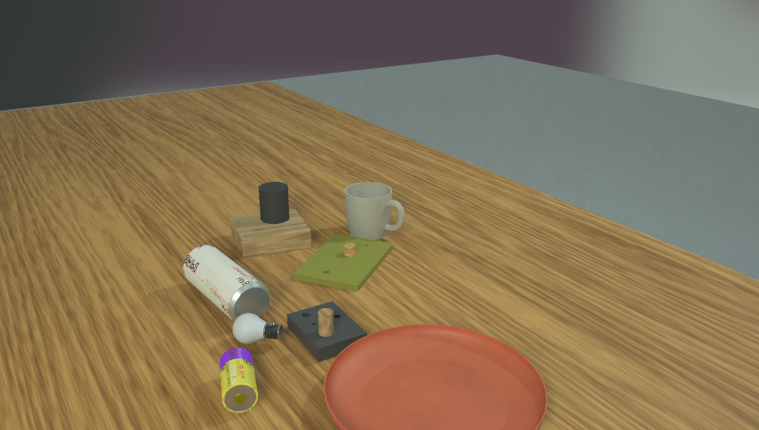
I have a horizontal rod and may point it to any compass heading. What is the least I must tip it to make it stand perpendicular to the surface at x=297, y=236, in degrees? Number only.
1

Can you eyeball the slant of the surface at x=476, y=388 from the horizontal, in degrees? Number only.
0

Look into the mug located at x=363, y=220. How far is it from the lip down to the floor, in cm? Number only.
6

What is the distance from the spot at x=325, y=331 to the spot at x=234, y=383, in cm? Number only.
13

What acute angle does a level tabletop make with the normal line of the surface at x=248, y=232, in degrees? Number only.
90

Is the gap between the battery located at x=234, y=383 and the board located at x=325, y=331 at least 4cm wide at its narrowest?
yes

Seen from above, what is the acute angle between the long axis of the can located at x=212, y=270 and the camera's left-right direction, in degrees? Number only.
52

